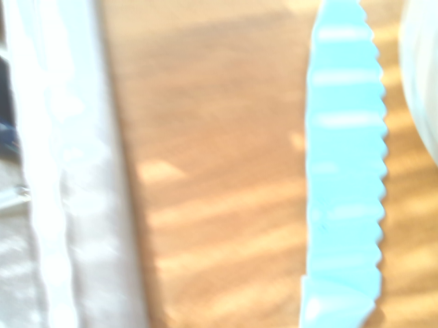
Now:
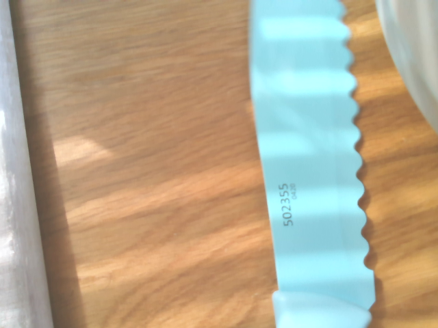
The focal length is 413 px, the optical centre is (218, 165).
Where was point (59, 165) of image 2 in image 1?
[143, 183]
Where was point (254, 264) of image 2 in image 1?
[297, 259]
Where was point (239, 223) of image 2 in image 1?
[284, 228]
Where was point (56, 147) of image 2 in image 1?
[141, 169]
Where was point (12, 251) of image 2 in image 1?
[117, 252]
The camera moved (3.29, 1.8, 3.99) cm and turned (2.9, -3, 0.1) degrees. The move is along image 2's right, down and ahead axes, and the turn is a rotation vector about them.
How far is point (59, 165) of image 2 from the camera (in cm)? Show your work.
In image 1: (143, 183)
Lens distortion: small
Without the rotation = (143, 183) rotated by (-2.9, 3, -0.1) degrees = (165, 204)
Parallax in x = 165 - 59 = 106 px
Pixels from centre = 165 - 218 = -53 px
Depth = (focal length * move right - pixels from centre * move ahead) / parallax = (413 * 3.29 - (-53) * 3.99) / 106 = (1358.77 - (-211.47)) / 106 = 1570.24 / 106 = 14.8 cm
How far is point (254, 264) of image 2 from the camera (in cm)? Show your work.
In image 1: (297, 259)
Lens distortion: small
Without the rotation = (297, 259) rotated by (-2.9, 3, -0.1) degrees = (321, 282)
Parallax in x = 321 - 254 = 67 px
Pixels from centre = 321 - 218 = 103 px
Depth = (focal length * move right - pixels from centre * move ahead) / parallax = (413 * 3.29 - 103 * 3.99) / 67 = (1358.77 - 410.97) / 67 = 947.8 / 67 = 14.1 cm
